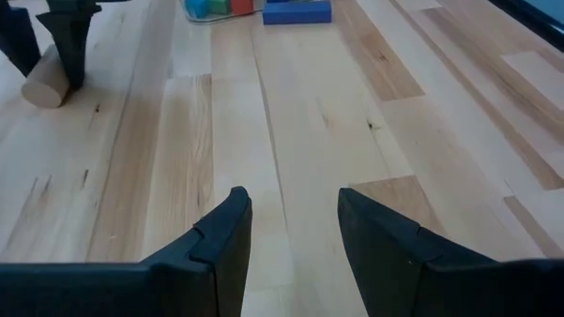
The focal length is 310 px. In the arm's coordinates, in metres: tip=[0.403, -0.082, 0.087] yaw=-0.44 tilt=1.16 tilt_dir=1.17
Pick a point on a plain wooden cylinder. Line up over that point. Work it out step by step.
Plain wooden cylinder: pixel (45, 87)
Where the gripper would land: (297, 288)
Error right in the picture ≈ -0.201 m
Error up in the picture ≈ 0.154 m
Picture right, in the arm's axes = (cos(yaw), sin(yaw)) = (cos(-0.44), sin(-0.44)) = (0.905, -0.426)
Picture up, in the arm's axes = (-sin(yaw), cos(yaw)) = (0.426, 0.905)
Move = error right × picture right + error up × picture up = -0.201 × (0.905, -0.426) + 0.154 × (0.426, 0.905) = (-0.116, 0.225) m
Goal = tip + move = (0.403, -0.082) + (-0.116, 0.225) = (0.287, 0.143) m
Length of the move = √((-0.116)² + 0.225²) = 0.253 m
Lined up before the move (within 0.02 m)? 0.253 ≥ 0.02, so no
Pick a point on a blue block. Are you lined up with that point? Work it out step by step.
Blue block: pixel (292, 12)
Where the gripper would land: (297, 288)
Error right in the picture ≈ 0.014 m
Error up in the picture ≈ 0.278 m
Picture right, in the arm's axes = (cos(yaw), sin(yaw)) = (cos(-0.44), sin(-0.44)) = (0.905, -0.426)
Picture up, in the arm's axes = (-sin(yaw), cos(yaw)) = (0.426, 0.905)
Move = error right × picture right + error up × picture up = 0.014 × (0.905, -0.426) + 0.278 × (0.426, 0.905) = (0.131, 0.246) m
Goal = tip + move = (0.403, -0.082) + (0.131, 0.246) = (0.534, 0.164) m
Length of the move = √(0.131² + 0.246²) = 0.279 m
Lined up (within 0.02 m)? 0.279 ≥ 0.02, so no
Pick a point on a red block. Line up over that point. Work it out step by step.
Red block: pixel (243, 2)
Where the gripper would land: (297, 288)
Error right in the picture ≈ -0.040 m
Error up in the picture ≈ 0.306 m
Picture right, in the arm's axes = (cos(yaw), sin(yaw)) = (cos(-0.44), sin(-0.44)) = (0.905, -0.426)
Picture up, in the arm's axes = (-sin(yaw), cos(yaw)) = (0.426, 0.905)
Move = error right × picture right + error up × picture up = -0.040 × (0.905, -0.426) + 0.306 × (0.426, 0.905) = (0.094, 0.294) m
Goal = tip + move = (0.403, -0.082) + (0.094, 0.294) = (0.497, 0.212) m
Length of the move = √(0.094² + 0.294²) = 0.309 m
Lined up before the move (within 0.02 m)? 0.309 ≥ 0.02, so no
